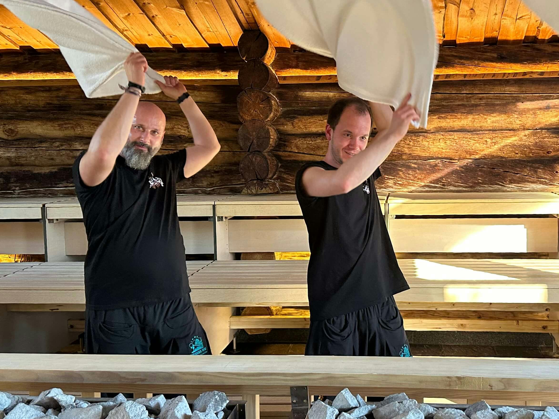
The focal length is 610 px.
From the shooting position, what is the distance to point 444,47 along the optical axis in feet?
15.0

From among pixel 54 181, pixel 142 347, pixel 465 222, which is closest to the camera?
pixel 142 347

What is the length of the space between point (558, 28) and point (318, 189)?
0.99m

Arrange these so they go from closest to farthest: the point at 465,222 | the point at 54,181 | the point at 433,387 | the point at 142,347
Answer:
the point at 433,387, the point at 142,347, the point at 465,222, the point at 54,181

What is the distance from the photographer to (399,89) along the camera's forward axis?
1.96m

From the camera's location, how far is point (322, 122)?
16.4 feet

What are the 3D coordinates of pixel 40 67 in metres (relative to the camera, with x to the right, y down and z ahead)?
(-1.91, -1.15, 5.19)

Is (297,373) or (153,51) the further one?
(153,51)

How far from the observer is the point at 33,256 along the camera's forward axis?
18.3 feet

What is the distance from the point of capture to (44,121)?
17.9 feet

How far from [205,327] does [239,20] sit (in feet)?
7.23

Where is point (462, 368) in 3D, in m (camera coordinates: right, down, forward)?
(0.49, 0.43, 1.61)

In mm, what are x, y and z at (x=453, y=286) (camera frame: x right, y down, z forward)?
(1029, 455, 3533)

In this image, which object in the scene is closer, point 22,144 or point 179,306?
point 179,306

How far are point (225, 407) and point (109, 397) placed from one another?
0.92 meters

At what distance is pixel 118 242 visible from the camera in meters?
2.49

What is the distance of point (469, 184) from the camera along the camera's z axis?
4.87 meters

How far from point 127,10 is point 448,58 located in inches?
94.3

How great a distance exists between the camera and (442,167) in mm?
4898

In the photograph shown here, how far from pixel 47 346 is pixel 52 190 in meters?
1.45

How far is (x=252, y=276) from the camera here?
3916 millimetres

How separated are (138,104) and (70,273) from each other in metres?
2.11

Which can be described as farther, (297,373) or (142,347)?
(142,347)
